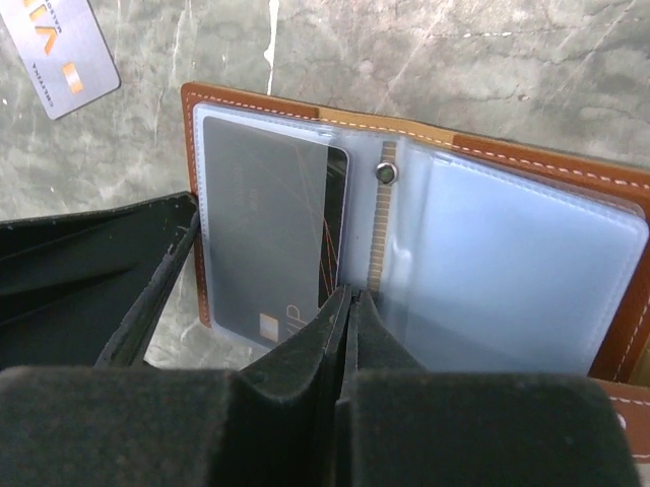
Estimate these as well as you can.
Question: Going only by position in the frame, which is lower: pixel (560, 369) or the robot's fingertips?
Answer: pixel (560, 369)

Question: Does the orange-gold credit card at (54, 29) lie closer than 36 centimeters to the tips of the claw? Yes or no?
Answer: yes

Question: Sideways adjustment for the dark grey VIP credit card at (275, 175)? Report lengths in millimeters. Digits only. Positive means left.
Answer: +24

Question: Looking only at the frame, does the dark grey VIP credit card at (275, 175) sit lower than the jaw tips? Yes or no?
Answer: no

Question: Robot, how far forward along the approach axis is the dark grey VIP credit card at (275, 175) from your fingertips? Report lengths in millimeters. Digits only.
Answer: 25

